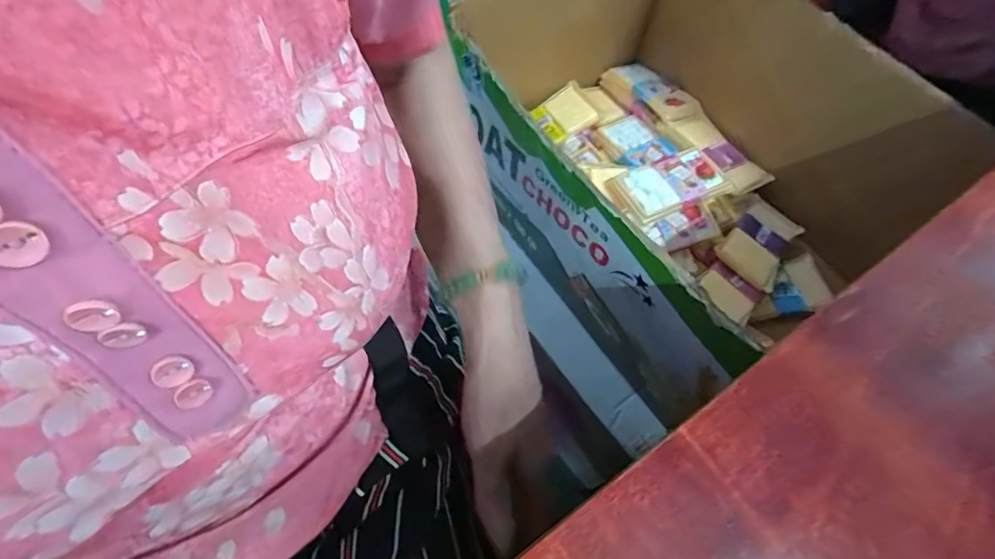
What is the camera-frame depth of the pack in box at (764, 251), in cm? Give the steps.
Opposite edges: (782, 214), (739, 275)
True span across the line of sight: about 9.4 cm
Apparent span = sqrt((782 - 739)^2 + (275 - 214)^2) = 75 px
Focal length: about 490 px
Distance = focal length * true span / apparent span = 490 * 9.4 / 75 = 61.4 cm
